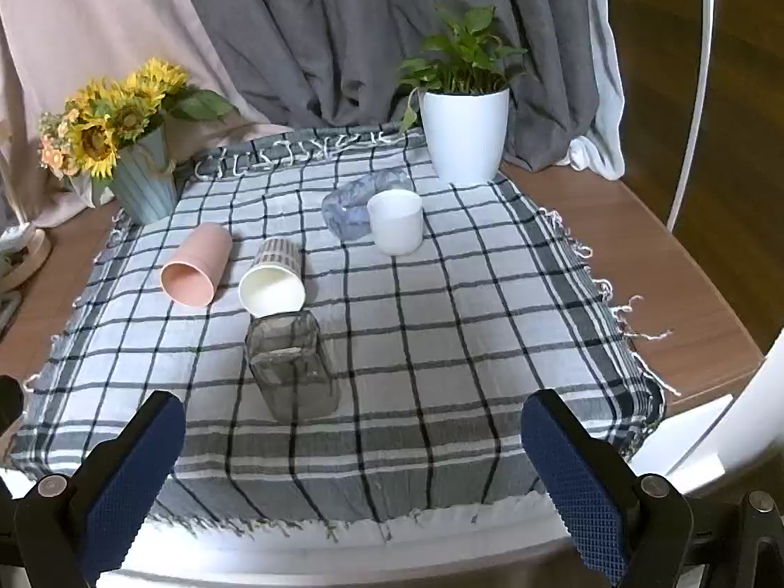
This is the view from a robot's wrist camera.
The white cup at (394, 209) has a width of 65 millimetres.
Between the sunflower vase and the white plant pot, the one that lies farther from the camera is the sunflower vase.
